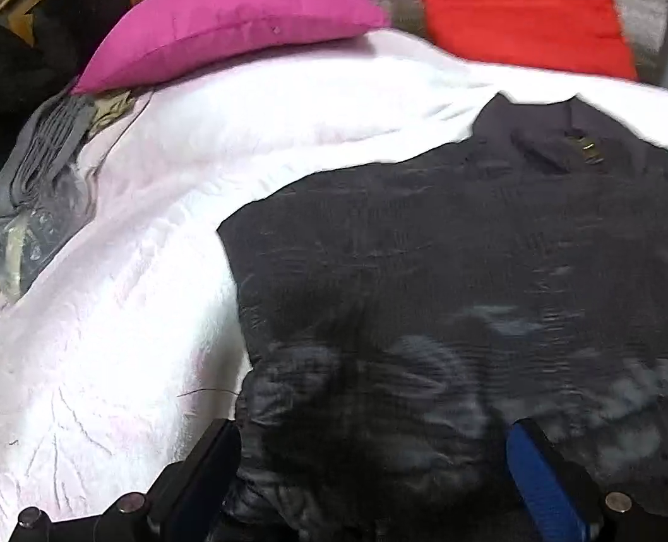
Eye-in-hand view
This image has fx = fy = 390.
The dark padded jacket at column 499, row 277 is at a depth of 15.7 centimeters.
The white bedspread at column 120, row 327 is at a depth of 26.0 centimeters.
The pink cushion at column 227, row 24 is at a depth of 36.7 centimeters.
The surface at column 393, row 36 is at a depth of 46.4 centimeters.
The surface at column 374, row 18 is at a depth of 35.2 centimeters.
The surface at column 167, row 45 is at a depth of 37.8 centimeters.
